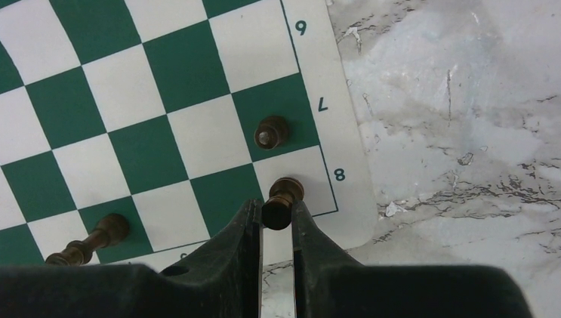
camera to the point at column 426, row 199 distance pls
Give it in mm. 166
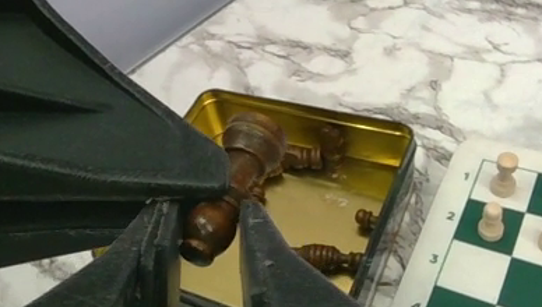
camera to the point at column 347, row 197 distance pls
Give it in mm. 450
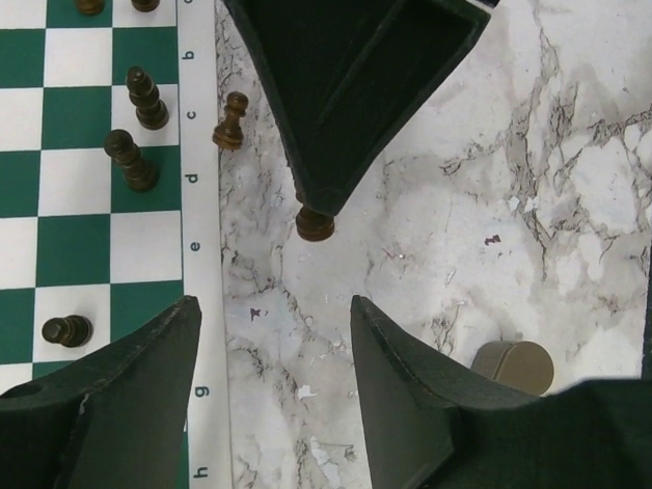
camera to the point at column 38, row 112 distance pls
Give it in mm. 234
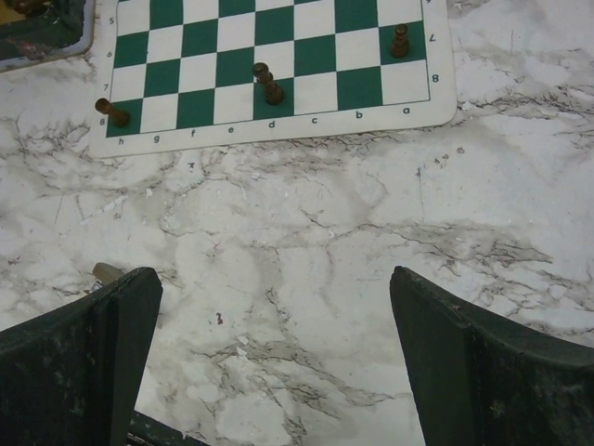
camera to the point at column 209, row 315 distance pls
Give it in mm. 327
